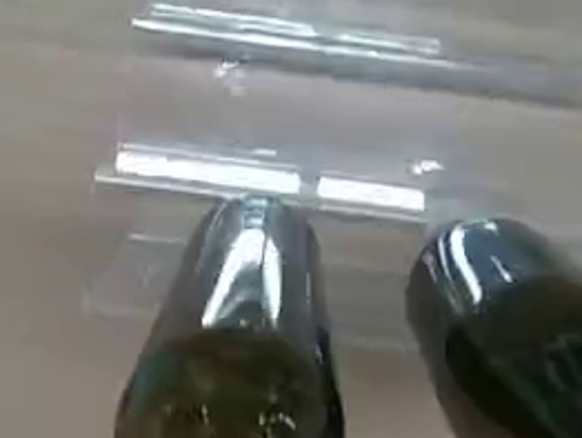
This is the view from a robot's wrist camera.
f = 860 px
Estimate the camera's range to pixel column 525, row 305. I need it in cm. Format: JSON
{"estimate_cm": 33.7}
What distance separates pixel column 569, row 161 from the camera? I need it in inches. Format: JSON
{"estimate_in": 23.5}
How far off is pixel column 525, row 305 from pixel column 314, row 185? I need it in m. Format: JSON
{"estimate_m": 0.279}
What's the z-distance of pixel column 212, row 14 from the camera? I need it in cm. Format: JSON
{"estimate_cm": 57.6}
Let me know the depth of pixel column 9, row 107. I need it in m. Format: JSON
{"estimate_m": 0.588}
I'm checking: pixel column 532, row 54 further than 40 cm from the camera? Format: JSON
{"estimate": true}
